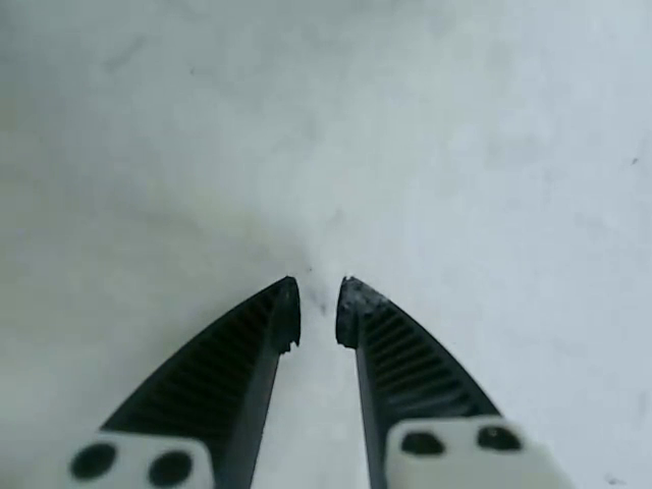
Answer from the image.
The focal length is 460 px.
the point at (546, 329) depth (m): 0.16
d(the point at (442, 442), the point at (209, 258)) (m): 0.08
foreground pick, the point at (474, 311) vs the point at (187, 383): point at (187, 383)
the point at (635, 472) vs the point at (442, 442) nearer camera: point at (442, 442)
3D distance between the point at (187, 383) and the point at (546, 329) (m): 0.12
